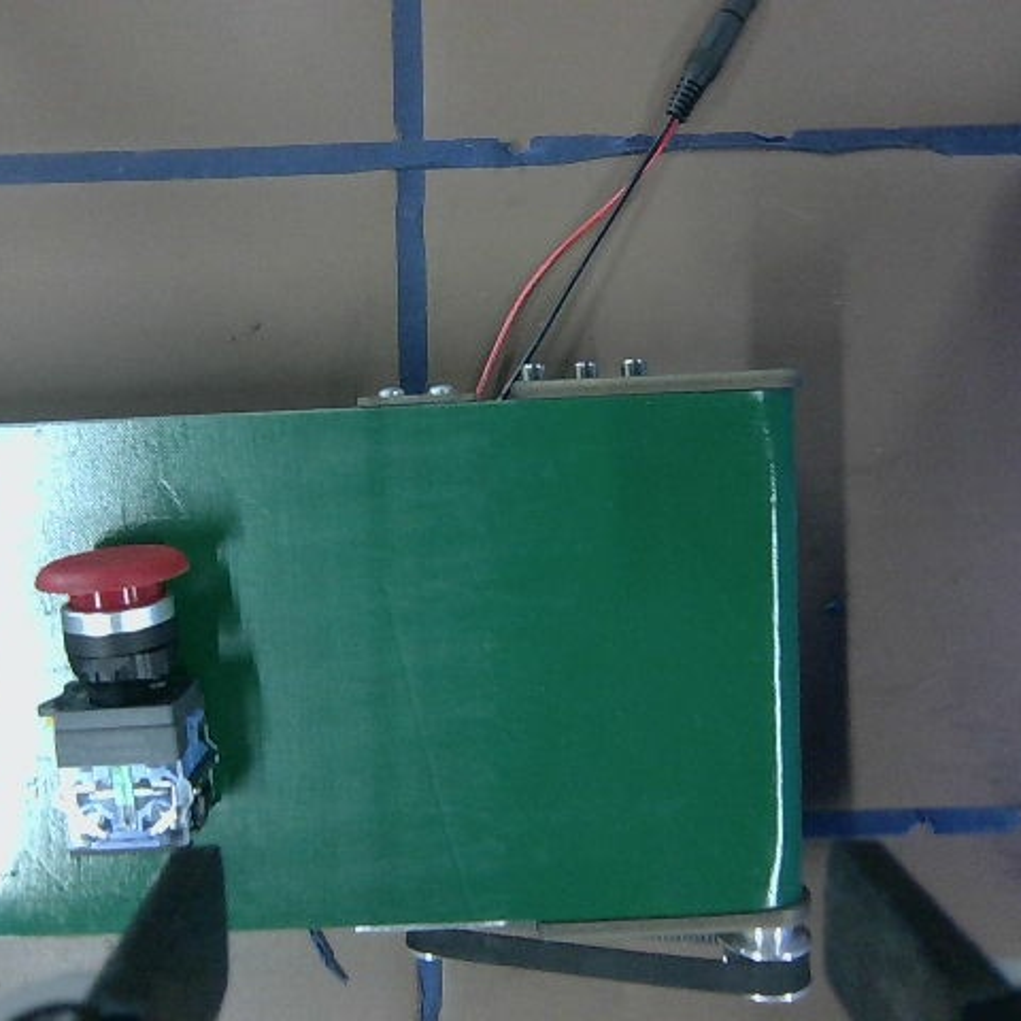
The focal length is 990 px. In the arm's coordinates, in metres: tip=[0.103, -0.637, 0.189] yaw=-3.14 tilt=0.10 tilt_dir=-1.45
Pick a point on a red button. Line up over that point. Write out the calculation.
Red button: pixel (109, 579)
Spot straight below the gripper: (495, 705)
Gap right in the image ≈ -0.105 m
Gap up in the image ≈ 0.039 m
Image right, in the arm's axes = (cos(yaw), sin(yaw)) = (cos(-3.14), sin(-3.14)) = (-1.000, -0.002)
Image up, in the arm's axes = (-sin(yaw), cos(yaw)) = (0.002, -1.000)
Move = gap right · image right + gap up · image up = -0.105 · (-1.000, -0.002) + 0.039 · (0.002, -1.000) = (0.105, -0.039) m
Goal = tip + move = (0.103, -0.637) + (0.105, -0.039) = (0.208, -0.676) m
Length of the move = √(0.105² + (-0.039)²) = 0.112 m
Lined up to begin with (within 0.02 m)? 0.112 ≥ 0.02, so no
